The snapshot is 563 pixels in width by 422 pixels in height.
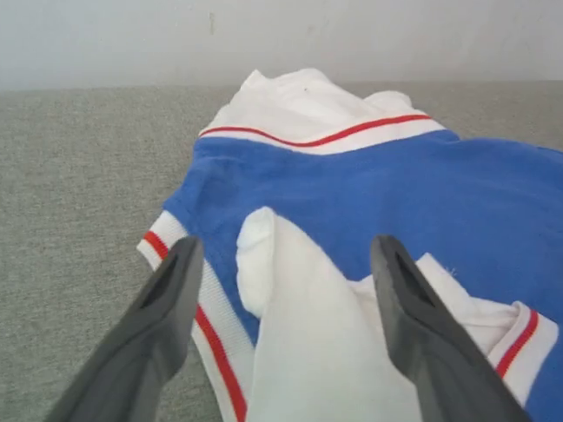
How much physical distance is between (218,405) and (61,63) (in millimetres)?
374

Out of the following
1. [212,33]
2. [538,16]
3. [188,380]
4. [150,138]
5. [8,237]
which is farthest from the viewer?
[538,16]

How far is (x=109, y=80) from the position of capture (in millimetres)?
430

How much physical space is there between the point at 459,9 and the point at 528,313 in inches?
16.97

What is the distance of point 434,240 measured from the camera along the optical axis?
22.1cm

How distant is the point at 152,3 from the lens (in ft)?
1.27

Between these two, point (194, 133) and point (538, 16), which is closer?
point (194, 133)

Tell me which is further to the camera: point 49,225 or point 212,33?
point 212,33

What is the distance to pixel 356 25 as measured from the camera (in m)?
0.47

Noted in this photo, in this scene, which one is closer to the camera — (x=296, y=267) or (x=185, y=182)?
(x=296, y=267)

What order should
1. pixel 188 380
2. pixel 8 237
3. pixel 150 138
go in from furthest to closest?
pixel 150 138 → pixel 8 237 → pixel 188 380

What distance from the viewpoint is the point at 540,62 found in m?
0.61

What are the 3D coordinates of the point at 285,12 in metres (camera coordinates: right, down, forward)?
(0.004, -0.204, 0.431)

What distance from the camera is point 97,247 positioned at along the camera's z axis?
0.639ft

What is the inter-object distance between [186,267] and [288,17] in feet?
1.33

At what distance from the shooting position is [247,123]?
10.46 inches

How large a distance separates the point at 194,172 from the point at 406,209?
0.372ft

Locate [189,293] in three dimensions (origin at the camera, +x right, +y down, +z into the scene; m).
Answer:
(-0.019, 0.017, 0.090)

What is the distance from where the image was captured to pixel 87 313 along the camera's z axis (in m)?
0.17

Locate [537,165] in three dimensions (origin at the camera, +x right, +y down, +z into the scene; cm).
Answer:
(17.1, -3.0, 27.8)

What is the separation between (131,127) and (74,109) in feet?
0.14

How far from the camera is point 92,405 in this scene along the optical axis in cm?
6.5

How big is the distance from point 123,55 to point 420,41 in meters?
0.34
